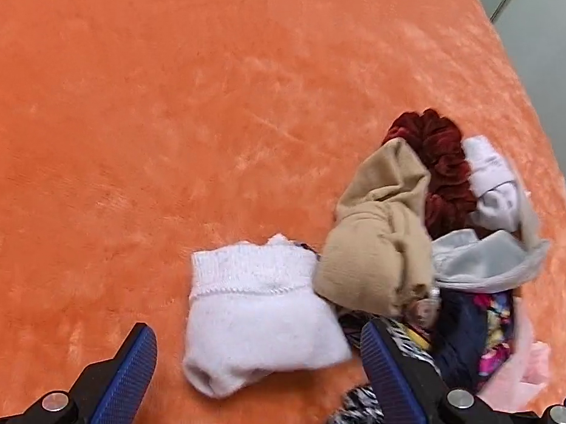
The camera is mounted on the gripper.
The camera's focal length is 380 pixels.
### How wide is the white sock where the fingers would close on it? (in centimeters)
4.9 centimetres

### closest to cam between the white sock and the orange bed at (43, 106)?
the white sock

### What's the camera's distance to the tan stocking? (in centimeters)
14.6 centimetres

